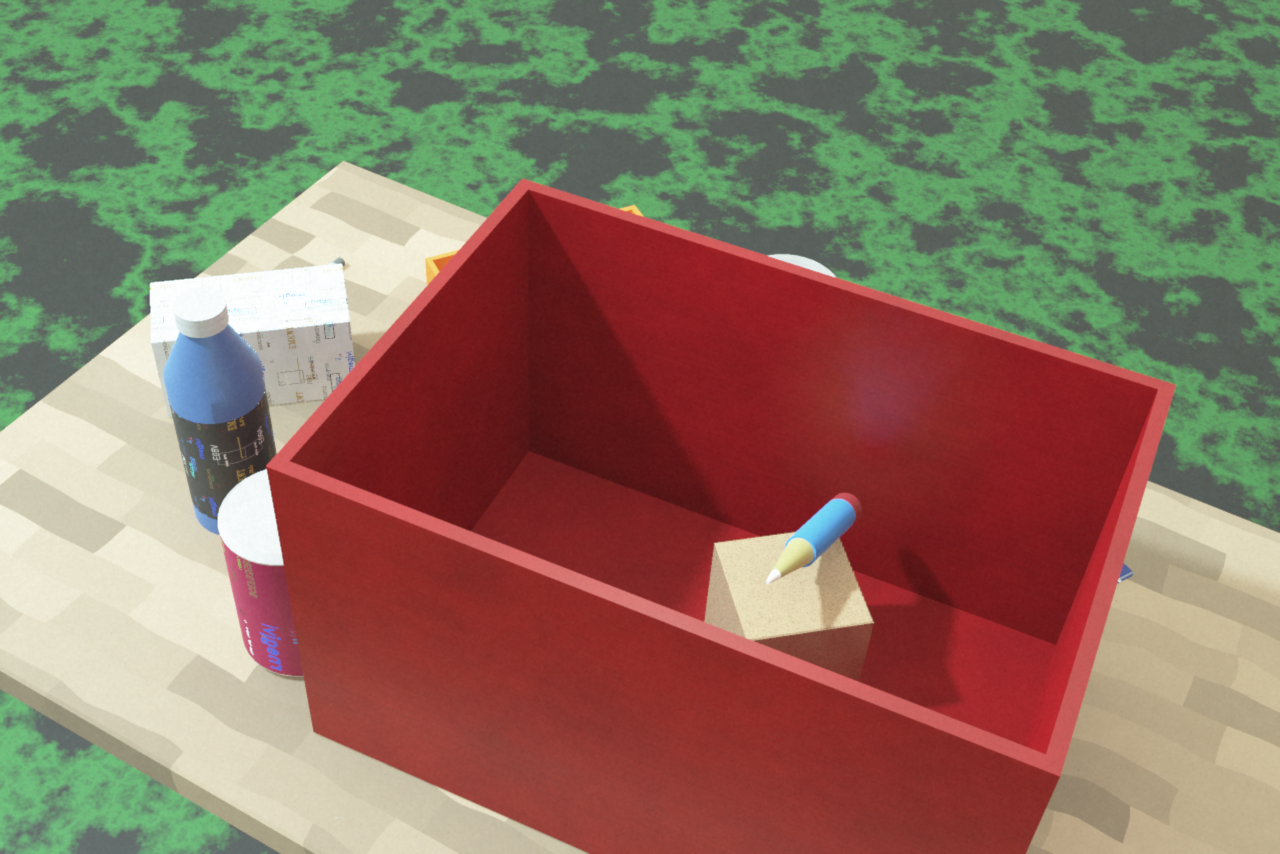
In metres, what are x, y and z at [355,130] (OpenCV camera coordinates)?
(-0.463, -0.482, 2.474)

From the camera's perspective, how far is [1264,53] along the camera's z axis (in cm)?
279.2

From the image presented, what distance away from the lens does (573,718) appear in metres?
0.743

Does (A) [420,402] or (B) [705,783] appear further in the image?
(A) [420,402]

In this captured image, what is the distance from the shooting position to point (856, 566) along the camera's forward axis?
3.174 feet

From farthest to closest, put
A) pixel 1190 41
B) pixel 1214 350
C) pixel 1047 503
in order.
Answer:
pixel 1190 41, pixel 1214 350, pixel 1047 503

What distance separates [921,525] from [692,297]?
198 mm

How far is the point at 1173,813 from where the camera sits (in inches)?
33.91

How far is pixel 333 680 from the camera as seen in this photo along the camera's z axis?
820mm

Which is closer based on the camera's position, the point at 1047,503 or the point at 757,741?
the point at 757,741

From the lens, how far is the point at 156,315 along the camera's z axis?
1.013m

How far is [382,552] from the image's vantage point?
2.361 feet

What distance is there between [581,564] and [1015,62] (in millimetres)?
2040

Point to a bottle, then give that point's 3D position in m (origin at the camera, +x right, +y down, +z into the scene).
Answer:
[216, 402], at (-0.247, -0.014, 0.889)

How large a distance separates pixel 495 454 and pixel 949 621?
30.4 cm

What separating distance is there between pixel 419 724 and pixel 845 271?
1.576 m

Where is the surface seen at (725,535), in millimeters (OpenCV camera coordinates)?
(55, 70, 987)

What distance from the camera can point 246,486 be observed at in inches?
33.65
